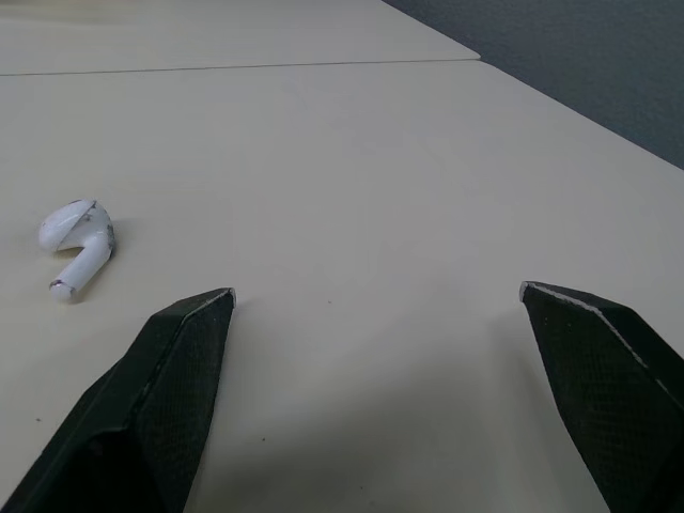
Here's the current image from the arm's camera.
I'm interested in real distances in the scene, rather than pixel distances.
- Distance, the spot at pixel (407, 488) to the spot at pixel (297, 399)?
- 31mm
- depth from camera for the spot at pixel (319, 335)
- 114mm
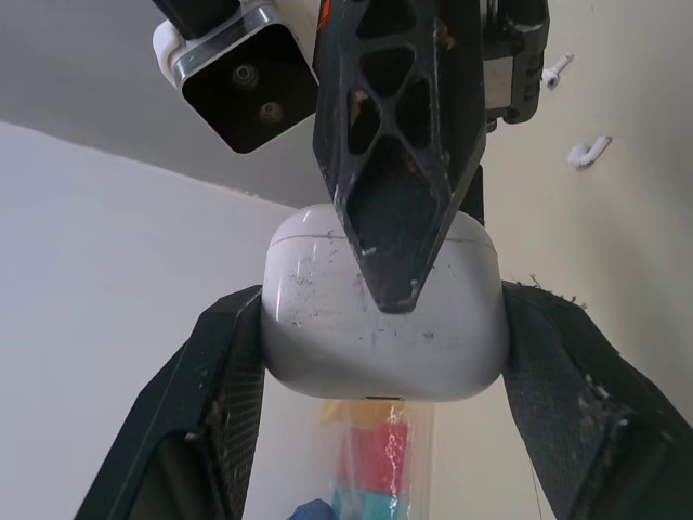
- Distance, the spot at pixel (252, 414) to the spot at pixel (340, 205)?
- 44mm
- depth from camera for the spot at pixel (491, 333)
- 83mm
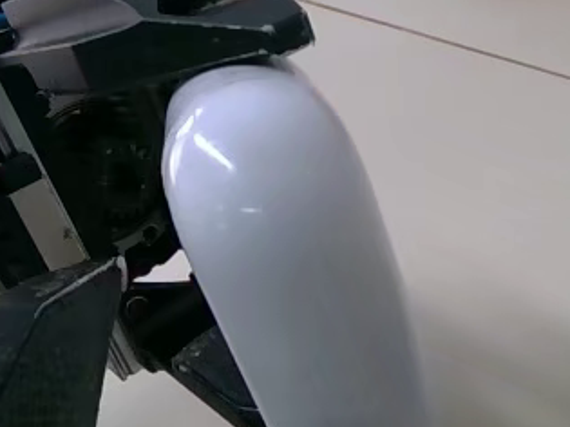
- Distance, the spot at pixel (98, 368) to the spot at pixel (60, 218)?
- 67mm
- depth from camera for the spot at pixel (332, 413)
- 85mm
